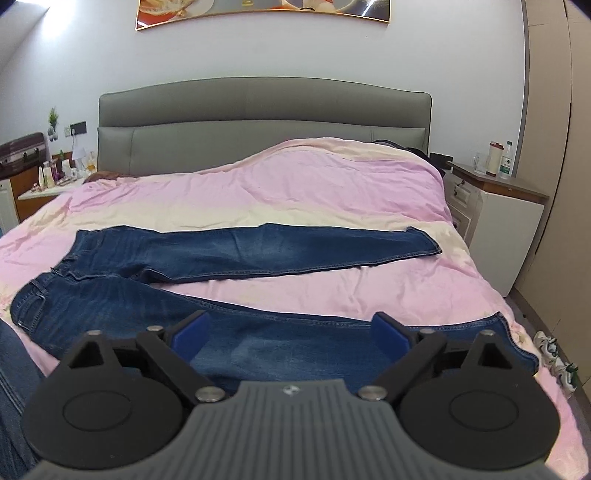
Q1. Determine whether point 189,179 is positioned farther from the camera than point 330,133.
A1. no

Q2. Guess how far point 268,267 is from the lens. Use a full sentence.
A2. The distance between the lens and point 268,267 is 618 millimeters.

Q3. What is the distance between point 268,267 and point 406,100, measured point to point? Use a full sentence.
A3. The Euclidean distance from point 268,267 to point 406,100 measures 1192 millimeters.

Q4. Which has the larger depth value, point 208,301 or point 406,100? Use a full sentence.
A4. Of the pair point 208,301 and point 406,100, the one farther out is point 406,100.

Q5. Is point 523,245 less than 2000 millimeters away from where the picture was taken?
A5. yes

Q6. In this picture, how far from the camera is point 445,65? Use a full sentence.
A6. From the viewpoint of this photo, point 445,65 is 1174 millimeters away.

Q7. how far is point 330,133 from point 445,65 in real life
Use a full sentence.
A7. The Euclidean distance from point 445,65 to point 330,133 measures 889 millimeters.

